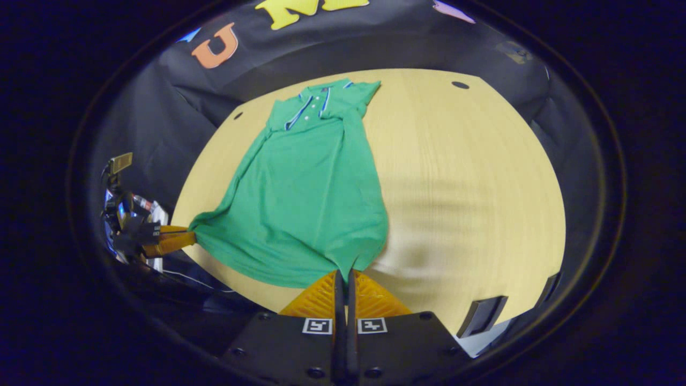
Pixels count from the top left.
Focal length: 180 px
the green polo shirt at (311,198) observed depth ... 0.263 m
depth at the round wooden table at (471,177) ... 0.204 m
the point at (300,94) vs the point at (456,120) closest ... the point at (456,120)
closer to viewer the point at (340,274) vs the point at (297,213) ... the point at (340,274)
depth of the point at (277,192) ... 0.290 m
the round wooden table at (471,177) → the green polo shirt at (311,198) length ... 0.250 m
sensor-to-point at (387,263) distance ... 0.192 m
